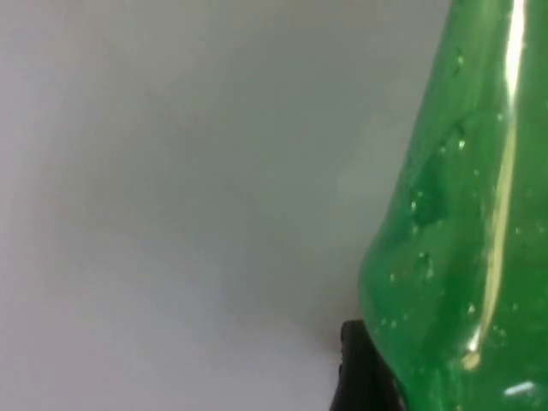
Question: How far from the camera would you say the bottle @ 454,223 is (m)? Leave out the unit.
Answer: 0.111

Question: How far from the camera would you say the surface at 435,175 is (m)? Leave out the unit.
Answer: 0.111

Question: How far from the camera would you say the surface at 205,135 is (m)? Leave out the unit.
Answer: 0.111

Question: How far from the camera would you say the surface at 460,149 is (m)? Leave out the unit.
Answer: 0.108

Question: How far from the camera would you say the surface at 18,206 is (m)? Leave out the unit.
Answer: 0.115

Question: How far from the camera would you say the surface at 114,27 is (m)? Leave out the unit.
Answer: 0.103

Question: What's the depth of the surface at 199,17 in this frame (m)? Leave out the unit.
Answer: 0.103

